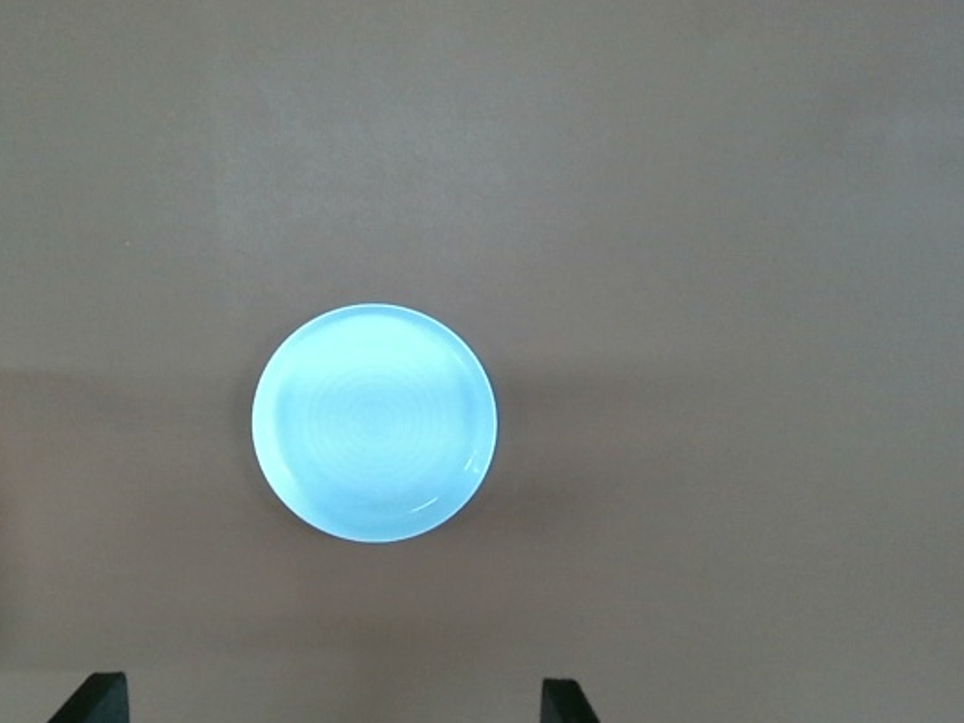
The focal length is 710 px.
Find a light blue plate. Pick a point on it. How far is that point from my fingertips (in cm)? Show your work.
Where the fingertips would meet: at (341, 694), depth ≈ 16.4 cm
Light blue plate: at (374, 424), depth ≈ 54.5 cm
Ahead = object depth - fingertip depth = 54.5 - 16.4 = 38.1 cm
Right of the fingertips ≈ 0.1 cm
Down from the fingertips ≈ -7.1 cm
Total distance = √(ahead² + right² + down²) = √(38.1² + 0.1² + (-7.1)²) = 38.8 cm
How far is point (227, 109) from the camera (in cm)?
49.6
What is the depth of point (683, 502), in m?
0.562
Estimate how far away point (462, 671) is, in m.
0.600
